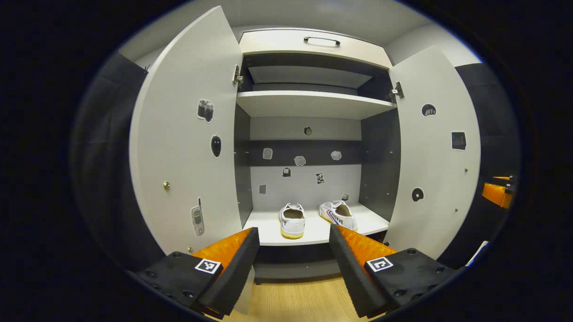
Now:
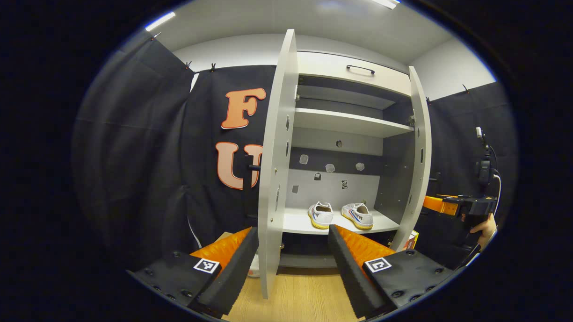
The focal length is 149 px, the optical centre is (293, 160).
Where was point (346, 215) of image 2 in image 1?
[325, 217]
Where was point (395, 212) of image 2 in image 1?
[384, 207]
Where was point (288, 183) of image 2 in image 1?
[254, 183]
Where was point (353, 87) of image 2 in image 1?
[315, 61]
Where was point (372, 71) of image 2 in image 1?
[336, 41]
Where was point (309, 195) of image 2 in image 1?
[280, 195]
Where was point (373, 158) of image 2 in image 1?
[351, 144]
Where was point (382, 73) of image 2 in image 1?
[350, 43]
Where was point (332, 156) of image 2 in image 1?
[301, 146]
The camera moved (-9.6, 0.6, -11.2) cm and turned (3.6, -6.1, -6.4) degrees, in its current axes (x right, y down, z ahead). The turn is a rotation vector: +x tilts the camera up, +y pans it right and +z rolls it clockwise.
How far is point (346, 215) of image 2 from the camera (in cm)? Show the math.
Same point in image 1: (325, 217)
Lens distortion: too large to triangulate
Depth ~ 61.1 cm
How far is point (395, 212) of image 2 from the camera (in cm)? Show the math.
Same point in image 1: (384, 207)
Lens distortion: too large to triangulate
Depth ~ 53.3 cm
